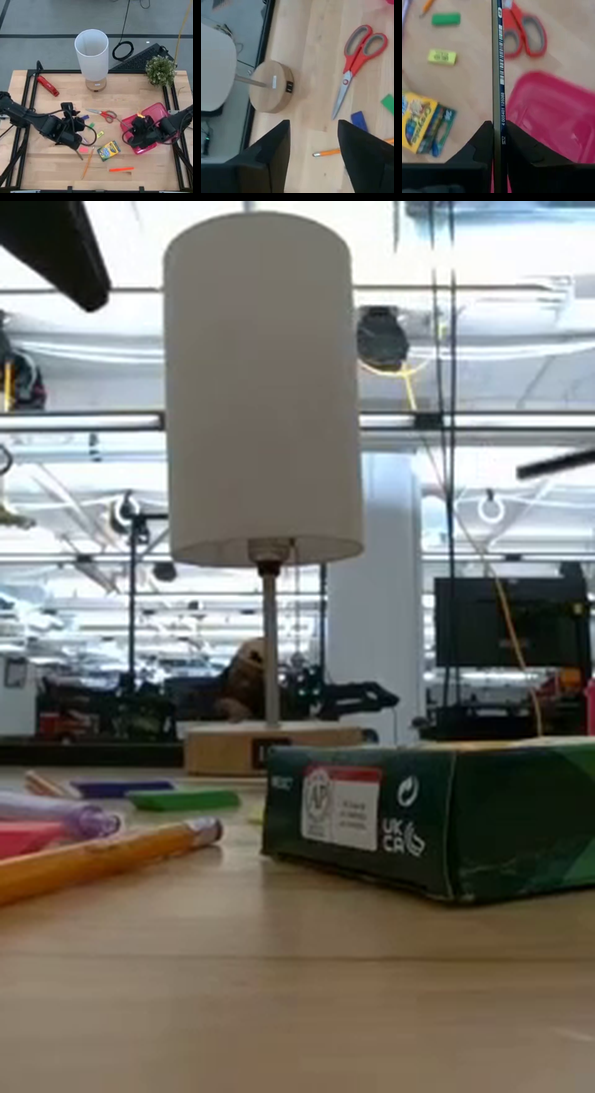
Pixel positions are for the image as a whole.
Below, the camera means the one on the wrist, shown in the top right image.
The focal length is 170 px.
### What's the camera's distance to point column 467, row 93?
25.5 cm

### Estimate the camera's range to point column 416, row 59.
27.4 cm

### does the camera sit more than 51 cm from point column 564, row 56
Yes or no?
no

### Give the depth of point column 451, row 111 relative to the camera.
24.7 cm

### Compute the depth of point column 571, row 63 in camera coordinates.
26.1 cm

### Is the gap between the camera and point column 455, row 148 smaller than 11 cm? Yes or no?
no

